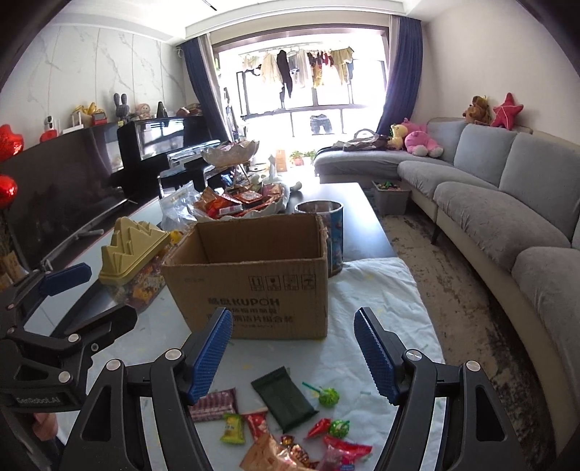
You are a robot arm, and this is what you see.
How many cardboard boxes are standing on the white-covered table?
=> There is one cardboard box on the table.
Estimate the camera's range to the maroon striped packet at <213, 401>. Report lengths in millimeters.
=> Close to 235 millimeters.
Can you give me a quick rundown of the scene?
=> It's a living room with a table under a white cover, holding a brown cardboard box and a scatter of small colourful packets. A grey sofa with soft toys lines the right side, and clothes hang by a bright window at the back. Black gripper parts show in the foreground.
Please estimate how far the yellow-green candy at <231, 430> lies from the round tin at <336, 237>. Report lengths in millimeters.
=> I'd say 368 millimeters.
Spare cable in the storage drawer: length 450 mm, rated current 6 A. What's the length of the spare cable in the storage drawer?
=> 450 mm.
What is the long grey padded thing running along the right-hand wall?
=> It's a grey sofa with back cushions.
